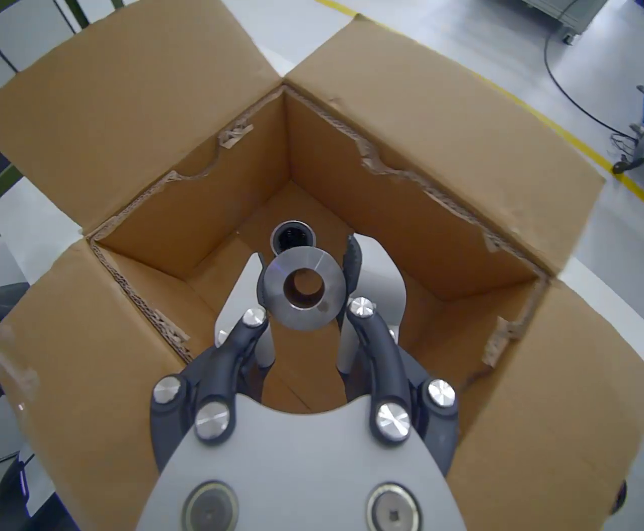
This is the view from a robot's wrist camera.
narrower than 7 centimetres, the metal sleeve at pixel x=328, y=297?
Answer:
yes
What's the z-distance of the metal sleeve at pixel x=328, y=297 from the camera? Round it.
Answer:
10 centimetres
